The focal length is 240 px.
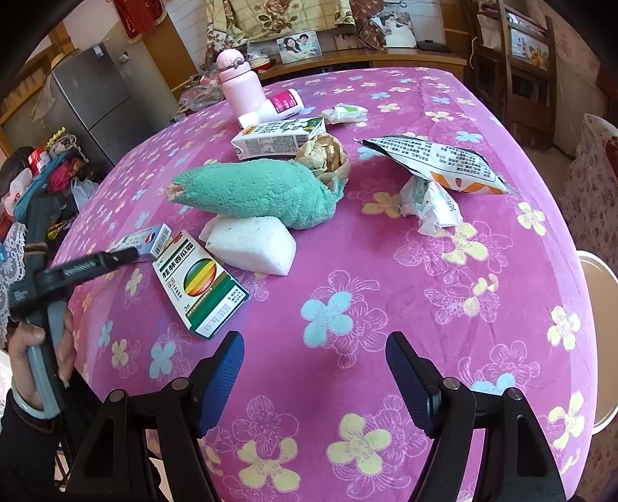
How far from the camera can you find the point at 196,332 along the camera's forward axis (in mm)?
155

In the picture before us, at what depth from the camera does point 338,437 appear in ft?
0.381

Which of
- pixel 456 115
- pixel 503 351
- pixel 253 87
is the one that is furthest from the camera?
pixel 253 87

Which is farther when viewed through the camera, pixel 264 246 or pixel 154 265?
pixel 154 265

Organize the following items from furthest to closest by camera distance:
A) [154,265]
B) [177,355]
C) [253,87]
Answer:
[253,87] > [154,265] > [177,355]

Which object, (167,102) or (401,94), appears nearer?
(401,94)

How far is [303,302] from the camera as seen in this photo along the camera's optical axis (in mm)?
168

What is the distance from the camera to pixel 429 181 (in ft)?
0.480

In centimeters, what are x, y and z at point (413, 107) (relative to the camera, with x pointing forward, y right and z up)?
(28.7, 16.3, 26.8)

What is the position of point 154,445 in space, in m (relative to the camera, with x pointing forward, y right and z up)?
(0.132, -0.136, -0.148)

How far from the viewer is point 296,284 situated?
6.97 inches

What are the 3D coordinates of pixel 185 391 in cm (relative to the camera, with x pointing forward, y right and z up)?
(6.7, -4.4, -4.1)

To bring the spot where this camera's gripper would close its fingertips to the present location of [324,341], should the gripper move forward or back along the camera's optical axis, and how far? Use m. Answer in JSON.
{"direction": "forward", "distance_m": 0.020}

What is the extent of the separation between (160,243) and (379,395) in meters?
0.274

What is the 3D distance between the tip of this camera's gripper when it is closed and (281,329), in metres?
0.039

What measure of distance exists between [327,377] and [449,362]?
0.249ft

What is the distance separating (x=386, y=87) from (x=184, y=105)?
1403 millimetres

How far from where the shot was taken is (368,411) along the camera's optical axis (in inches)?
4.74

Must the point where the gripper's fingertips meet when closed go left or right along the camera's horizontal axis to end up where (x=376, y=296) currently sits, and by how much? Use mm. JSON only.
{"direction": "right", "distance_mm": 42}

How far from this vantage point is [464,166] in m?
0.135

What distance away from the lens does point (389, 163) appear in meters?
0.223

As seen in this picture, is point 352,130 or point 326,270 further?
point 352,130

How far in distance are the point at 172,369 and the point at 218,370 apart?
0.411 feet

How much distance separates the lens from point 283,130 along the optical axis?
24.5 centimetres

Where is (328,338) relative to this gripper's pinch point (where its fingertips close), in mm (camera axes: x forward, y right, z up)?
(21, 10, -5)

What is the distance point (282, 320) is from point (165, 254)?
13.6 cm

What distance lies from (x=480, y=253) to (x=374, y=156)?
15.5cm
